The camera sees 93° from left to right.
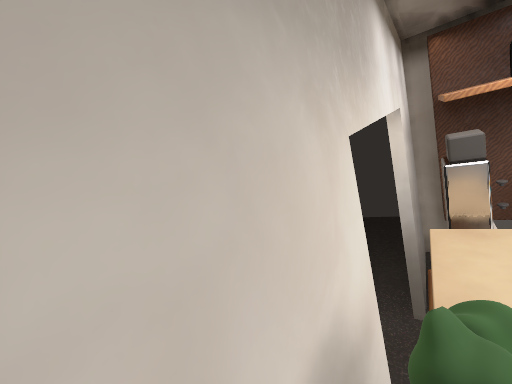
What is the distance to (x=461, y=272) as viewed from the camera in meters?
1.42

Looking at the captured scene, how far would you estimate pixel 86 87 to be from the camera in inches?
6.36

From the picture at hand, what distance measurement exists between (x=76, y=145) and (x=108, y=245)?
2.65 inches

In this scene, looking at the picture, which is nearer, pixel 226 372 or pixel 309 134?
pixel 226 372

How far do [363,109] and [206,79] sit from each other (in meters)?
0.80

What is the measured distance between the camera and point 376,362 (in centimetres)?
72.8

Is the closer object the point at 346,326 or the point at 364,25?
the point at 346,326

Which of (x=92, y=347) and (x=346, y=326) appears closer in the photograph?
(x=92, y=347)

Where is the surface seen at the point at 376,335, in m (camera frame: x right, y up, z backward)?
(0.372, -0.443, -0.757)

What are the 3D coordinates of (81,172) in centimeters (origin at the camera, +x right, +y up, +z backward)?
(-11.0, 1.2, -15.5)

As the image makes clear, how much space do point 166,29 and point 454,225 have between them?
97.46 inches

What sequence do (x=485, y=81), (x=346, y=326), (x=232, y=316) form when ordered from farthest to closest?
(x=485, y=81) > (x=346, y=326) > (x=232, y=316)

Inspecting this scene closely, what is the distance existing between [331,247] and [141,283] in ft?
1.33

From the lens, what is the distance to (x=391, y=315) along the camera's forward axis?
9.641ft

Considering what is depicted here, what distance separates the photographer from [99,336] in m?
0.15

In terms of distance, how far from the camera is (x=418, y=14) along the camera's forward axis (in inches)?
96.19

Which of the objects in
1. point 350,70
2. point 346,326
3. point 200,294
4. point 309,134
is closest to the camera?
point 200,294

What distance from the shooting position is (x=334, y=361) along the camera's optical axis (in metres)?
0.47

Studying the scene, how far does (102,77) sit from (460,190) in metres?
2.41

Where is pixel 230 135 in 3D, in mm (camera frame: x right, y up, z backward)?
(-29, 64, -276)

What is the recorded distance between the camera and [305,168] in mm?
434

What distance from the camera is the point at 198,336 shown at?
0.711 ft

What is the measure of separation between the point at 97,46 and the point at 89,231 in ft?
0.41
